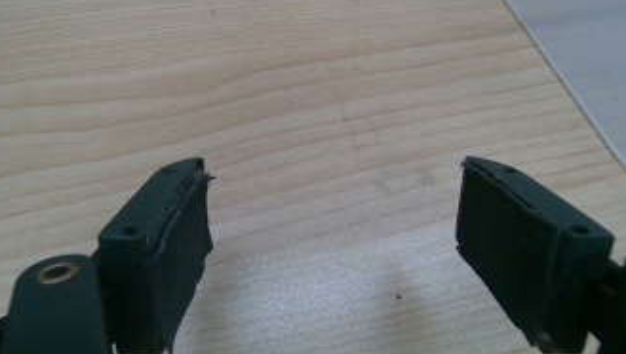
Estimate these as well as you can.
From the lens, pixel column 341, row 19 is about 18.6 centimetres away.
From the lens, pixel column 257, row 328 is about 12.0 centimetres away.
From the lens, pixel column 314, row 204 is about 14.1 centimetres away.
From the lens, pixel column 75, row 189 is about 13.6 centimetres away.
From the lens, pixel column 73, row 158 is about 14.1 centimetres away.
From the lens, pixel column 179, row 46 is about 17.1 centimetres away.
